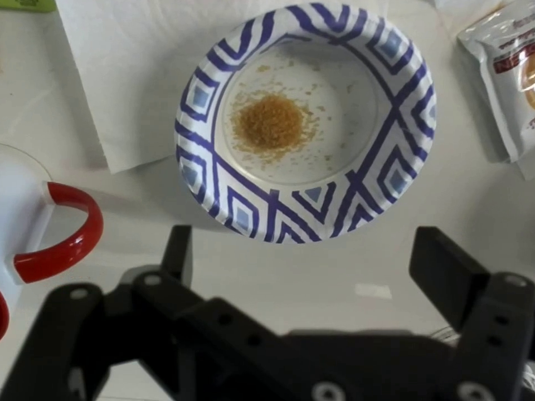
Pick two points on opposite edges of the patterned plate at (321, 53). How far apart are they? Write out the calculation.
True span: about 14.7 cm
Opposite edges: (175, 123), (436, 123)
Span in pixels = 436 - 175 = 261 px
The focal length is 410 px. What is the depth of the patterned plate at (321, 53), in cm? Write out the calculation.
Distance from the camera = focal length * true span / span in pixels = 410 * 14.7 / 261 = 23.1 cm
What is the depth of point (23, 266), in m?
0.21
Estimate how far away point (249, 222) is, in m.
0.27
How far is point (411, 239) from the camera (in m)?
0.33
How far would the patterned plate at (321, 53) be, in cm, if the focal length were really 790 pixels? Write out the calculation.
Distance from the camera = focal length * true span / span in pixels = 790 * 14.7 / 261 = 44.5 cm
